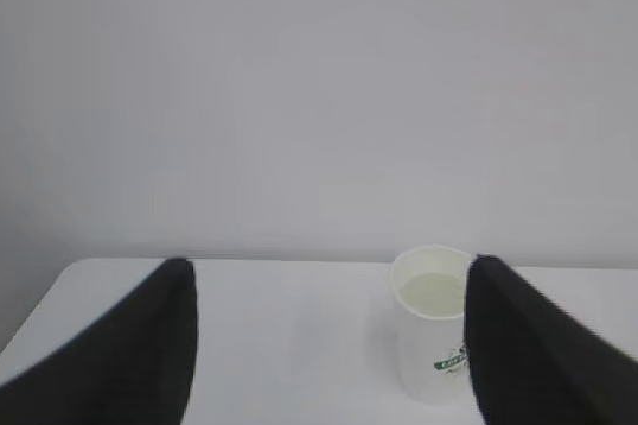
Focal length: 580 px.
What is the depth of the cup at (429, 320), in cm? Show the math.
Actual size ≈ 13.0 cm
Endpoints: (427, 402), (431, 246)
Size in the image = sqrt((431 - 427)^2 + (402 - 246)^2) = 156 px
Distance = focal length * actual size / size in the image = 580 * 13.0 / 156 = 48.3 cm
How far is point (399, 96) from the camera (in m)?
0.578
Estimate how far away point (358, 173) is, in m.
0.631
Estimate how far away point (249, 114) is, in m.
0.603
